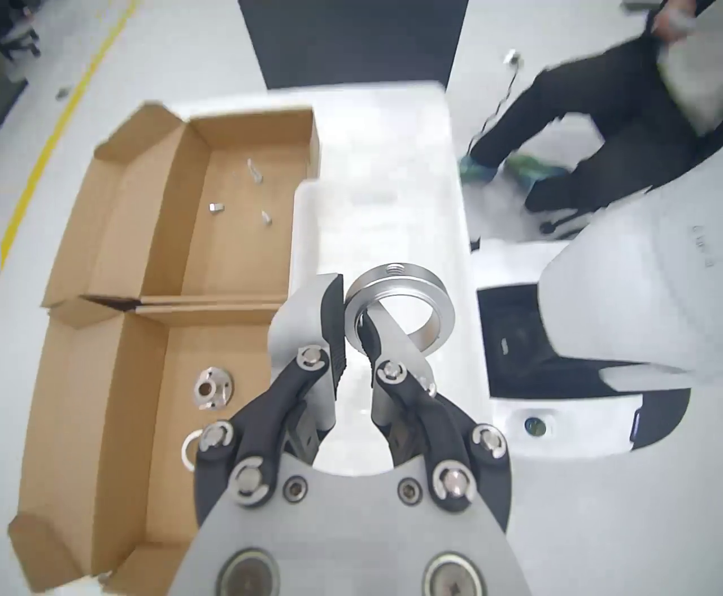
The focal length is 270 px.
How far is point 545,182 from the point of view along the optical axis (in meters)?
0.941

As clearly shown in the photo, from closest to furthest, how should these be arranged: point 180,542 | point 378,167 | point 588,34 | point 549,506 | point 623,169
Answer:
point 180,542
point 378,167
point 623,169
point 549,506
point 588,34

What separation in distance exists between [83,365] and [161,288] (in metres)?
0.167

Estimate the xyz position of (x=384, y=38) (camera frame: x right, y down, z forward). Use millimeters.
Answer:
(114, -934, 905)

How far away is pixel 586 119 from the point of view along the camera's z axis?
1257mm

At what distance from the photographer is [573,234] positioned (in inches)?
42.35

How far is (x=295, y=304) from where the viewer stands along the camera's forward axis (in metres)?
0.100

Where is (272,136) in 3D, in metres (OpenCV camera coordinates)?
(-0.138, -0.286, 0.459)

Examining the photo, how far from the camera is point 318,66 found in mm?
1007

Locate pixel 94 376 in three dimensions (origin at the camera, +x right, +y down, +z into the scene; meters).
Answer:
(-0.346, 0.101, 0.342)

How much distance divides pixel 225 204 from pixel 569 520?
1.408m

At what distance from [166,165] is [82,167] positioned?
5.712 feet

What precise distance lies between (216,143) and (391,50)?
0.885 meters

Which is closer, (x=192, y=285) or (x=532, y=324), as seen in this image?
(x=192, y=285)

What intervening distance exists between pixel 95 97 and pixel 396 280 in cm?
267.4

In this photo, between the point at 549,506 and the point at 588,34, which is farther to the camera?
the point at 588,34

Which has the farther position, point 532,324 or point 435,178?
point 532,324

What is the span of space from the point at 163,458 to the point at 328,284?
406mm

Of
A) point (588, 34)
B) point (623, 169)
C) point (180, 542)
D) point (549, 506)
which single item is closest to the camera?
point (180, 542)

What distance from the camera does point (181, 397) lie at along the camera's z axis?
36.9 centimetres

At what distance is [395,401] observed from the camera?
83 mm

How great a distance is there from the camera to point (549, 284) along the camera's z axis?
15.50 inches

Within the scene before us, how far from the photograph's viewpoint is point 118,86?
1.645 meters
